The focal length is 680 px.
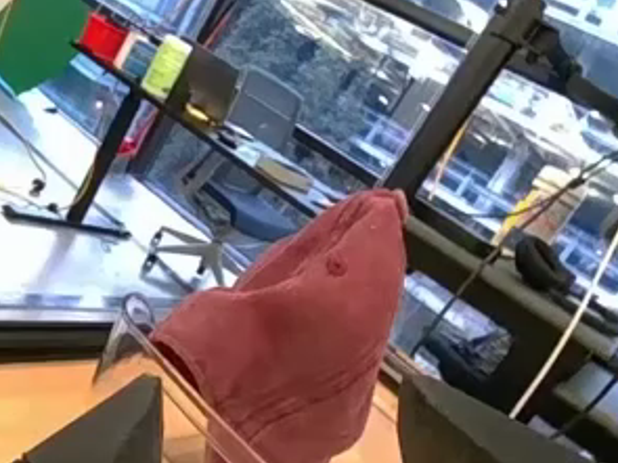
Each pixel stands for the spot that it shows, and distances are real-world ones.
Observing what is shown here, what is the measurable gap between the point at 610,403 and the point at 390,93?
9.466ft

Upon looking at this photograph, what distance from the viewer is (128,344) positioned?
12.09 inches

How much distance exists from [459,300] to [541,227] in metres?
0.532

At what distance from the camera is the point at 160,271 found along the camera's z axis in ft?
11.288

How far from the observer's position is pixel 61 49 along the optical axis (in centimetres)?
437.2

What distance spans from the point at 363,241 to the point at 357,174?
3.571m

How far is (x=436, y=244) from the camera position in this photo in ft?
3.911

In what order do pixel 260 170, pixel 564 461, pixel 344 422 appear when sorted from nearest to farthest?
1. pixel 564 461
2. pixel 344 422
3. pixel 260 170

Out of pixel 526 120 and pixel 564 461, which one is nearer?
pixel 564 461

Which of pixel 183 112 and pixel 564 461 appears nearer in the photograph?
pixel 564 461

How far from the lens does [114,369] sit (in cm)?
31.5

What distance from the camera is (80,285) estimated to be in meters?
2.735

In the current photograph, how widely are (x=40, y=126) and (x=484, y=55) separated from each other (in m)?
3.809

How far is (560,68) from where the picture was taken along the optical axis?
4.510 ft

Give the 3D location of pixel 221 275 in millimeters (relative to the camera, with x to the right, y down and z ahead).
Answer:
(-483, 240, 3647)

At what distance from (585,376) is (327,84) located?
3.001 metres

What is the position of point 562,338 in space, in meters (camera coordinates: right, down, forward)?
(0.376, 0.164, 1.080)

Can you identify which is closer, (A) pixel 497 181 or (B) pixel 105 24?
(B) pixel 105 24

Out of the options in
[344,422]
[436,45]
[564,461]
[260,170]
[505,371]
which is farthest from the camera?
[436,45]

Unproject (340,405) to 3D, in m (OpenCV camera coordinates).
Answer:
(0.013, 0.075, 0.293)

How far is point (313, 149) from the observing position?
3951 mm

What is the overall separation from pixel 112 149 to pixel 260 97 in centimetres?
80.6

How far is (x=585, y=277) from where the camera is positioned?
1.309 m
